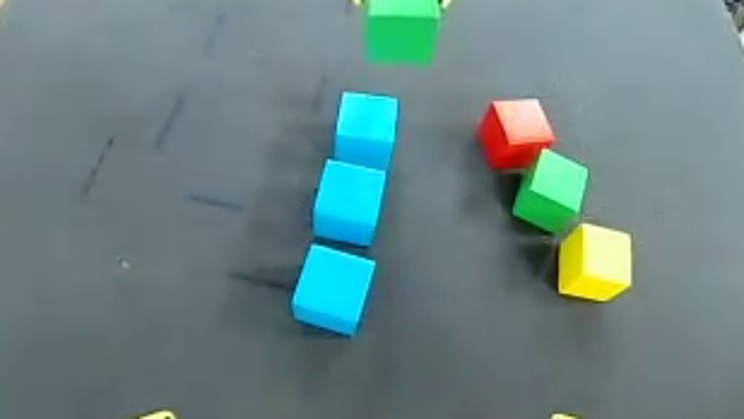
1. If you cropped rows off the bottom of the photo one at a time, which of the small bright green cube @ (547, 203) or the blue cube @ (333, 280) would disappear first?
the blue cube
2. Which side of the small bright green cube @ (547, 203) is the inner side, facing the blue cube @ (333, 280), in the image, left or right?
left
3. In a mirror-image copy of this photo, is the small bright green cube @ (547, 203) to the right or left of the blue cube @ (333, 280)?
left
